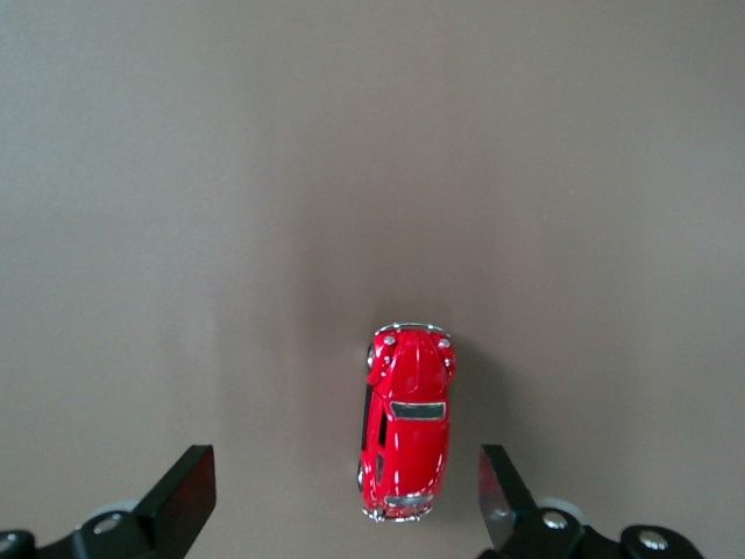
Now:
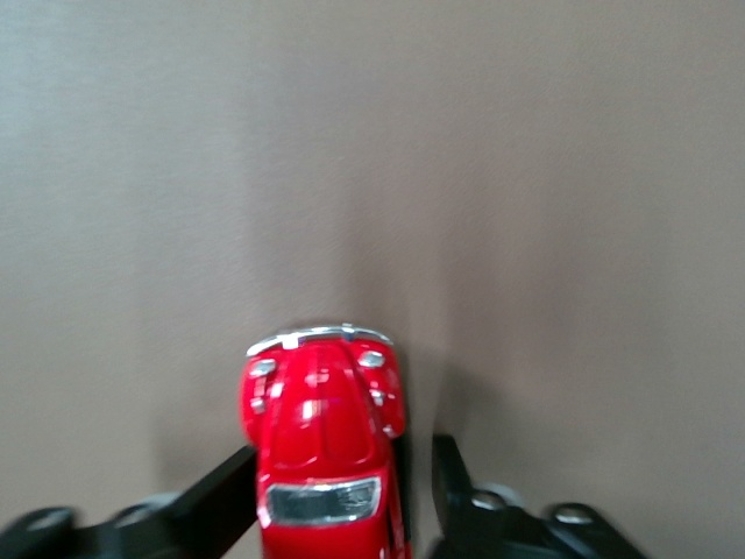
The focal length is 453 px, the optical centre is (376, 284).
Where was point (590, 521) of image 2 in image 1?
on the gripper
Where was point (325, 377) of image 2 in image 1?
moved
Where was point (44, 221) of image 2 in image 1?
[256, 492]
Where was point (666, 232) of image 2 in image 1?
[570, 476]
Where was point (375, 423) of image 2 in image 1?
moved
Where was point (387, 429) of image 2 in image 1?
moved
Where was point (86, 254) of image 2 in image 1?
[277, 508]
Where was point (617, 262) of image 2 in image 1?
[547, 492]
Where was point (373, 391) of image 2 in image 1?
moved
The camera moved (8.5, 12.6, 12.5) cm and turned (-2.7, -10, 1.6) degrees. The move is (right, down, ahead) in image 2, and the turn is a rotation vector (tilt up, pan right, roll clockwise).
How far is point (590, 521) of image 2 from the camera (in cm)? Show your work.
In image 1: it moves with the camera, so can't triangulate
Estimated depth ≈ 10.2 cm
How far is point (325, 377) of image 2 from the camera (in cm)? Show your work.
In image 1: it moved, so can't triangulate
Estimated depth ≈ 13.0 cm
